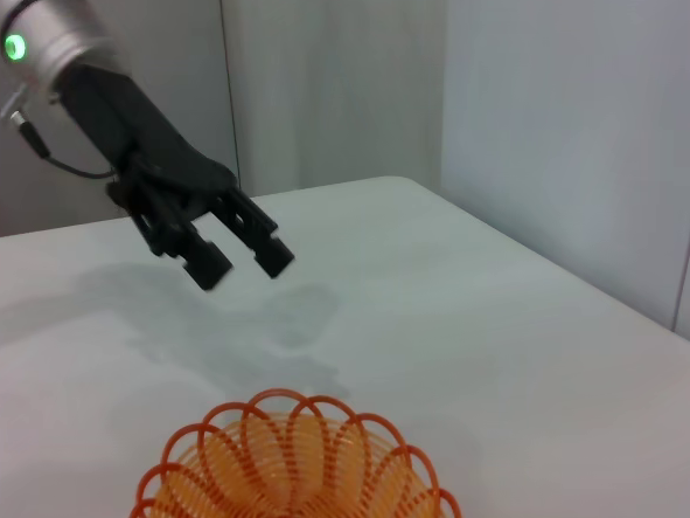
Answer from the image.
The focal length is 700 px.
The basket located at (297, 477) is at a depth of thirty-six centimetres.
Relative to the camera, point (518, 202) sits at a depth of seventy-four centimetres.
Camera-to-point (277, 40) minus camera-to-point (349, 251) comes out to ninety-two centimetres.
